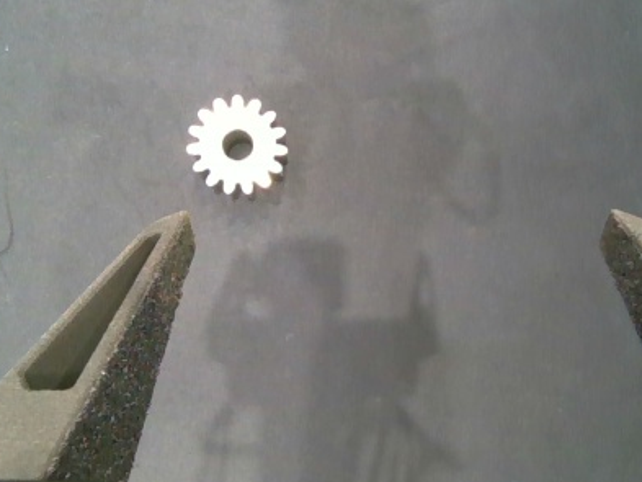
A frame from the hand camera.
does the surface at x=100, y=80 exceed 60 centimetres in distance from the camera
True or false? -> False
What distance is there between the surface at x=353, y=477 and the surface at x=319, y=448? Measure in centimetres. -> 2.8 centimetres or so.
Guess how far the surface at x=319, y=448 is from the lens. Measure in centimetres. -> I'd say 30.9 centimetres.
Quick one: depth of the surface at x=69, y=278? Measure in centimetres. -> That's 29.7 centimetres.
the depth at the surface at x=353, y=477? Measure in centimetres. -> It's about 31.1 centimetres away.
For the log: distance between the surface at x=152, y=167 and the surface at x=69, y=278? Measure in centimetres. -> 7.6 centimetres
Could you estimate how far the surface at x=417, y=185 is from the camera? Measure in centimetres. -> It's 31.1 centimetres away.
